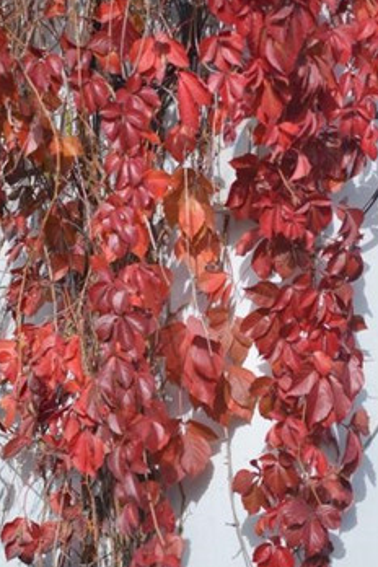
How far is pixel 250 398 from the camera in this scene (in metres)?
9.17

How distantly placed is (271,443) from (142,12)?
144cm

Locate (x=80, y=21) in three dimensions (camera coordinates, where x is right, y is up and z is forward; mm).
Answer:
(-330, 796, 9766)

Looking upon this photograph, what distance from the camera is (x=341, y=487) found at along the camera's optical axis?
29.6 ft

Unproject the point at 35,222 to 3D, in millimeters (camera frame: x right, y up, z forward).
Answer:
(-472, 187, 9838)

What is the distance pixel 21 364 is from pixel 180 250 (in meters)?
0.61

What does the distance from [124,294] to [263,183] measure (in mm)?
535

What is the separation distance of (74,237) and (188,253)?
1.76 feet

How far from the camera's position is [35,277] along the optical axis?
970 centimetres

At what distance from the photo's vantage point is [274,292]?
9122 mm

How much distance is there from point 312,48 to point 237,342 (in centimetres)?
89

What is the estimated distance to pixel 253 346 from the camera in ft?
30.7

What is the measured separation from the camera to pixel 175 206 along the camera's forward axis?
9287mm

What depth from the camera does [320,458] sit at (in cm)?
895

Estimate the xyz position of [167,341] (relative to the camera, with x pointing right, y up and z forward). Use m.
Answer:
(-0.06, -0.17, 9.25)

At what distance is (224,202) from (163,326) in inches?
16.3

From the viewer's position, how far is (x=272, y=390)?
29.9 ft

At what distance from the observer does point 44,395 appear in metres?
9.42
